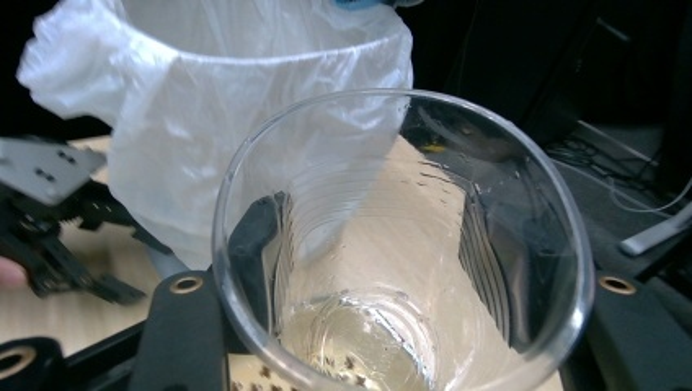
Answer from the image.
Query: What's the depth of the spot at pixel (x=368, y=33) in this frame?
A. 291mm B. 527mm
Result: A
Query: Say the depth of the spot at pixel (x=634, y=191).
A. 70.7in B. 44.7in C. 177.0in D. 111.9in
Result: A
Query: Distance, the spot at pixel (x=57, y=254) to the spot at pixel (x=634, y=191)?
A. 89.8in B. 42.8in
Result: A
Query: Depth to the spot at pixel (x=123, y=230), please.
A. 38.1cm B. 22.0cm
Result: A
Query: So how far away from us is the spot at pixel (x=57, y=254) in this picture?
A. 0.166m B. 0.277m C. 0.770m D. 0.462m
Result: B
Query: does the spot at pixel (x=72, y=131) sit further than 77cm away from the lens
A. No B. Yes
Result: B
